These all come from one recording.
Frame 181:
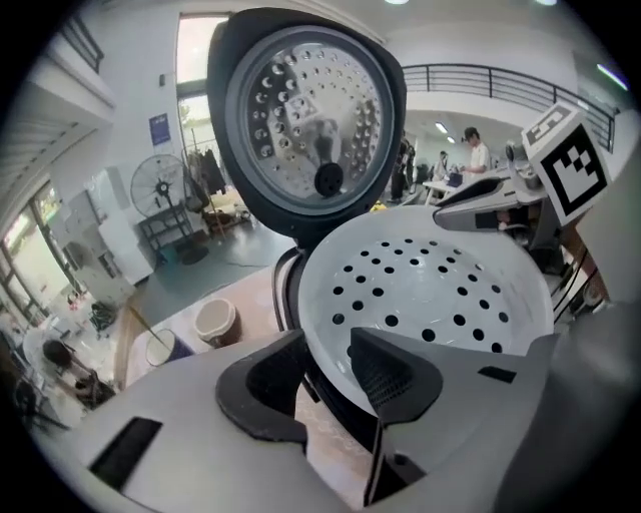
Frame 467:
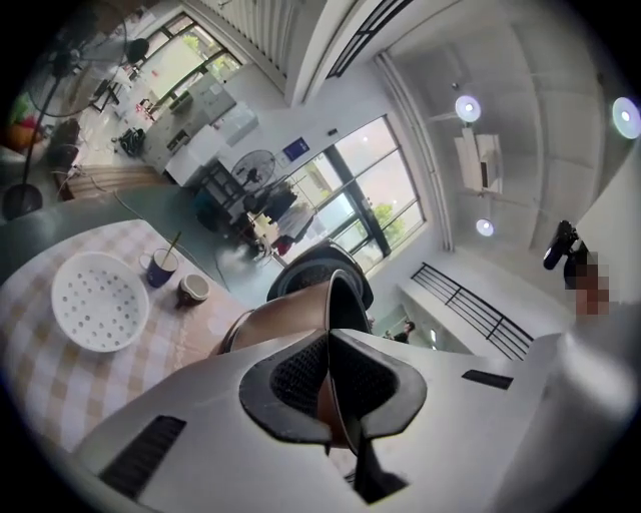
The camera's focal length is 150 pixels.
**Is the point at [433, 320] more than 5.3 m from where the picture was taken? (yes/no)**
no

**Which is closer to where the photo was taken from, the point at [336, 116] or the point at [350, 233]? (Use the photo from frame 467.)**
The closer one is the point at [336, 116].

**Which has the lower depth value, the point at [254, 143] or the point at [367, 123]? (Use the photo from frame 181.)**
The point at [254, 143] is closer to the camera.

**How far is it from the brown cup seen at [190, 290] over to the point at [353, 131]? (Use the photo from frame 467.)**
Around 3.64 m, point to point.

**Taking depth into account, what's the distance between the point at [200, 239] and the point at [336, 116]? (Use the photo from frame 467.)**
Roughly 3.21 m.

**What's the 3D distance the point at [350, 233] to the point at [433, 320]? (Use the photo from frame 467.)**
They're about 3.39 m apart.

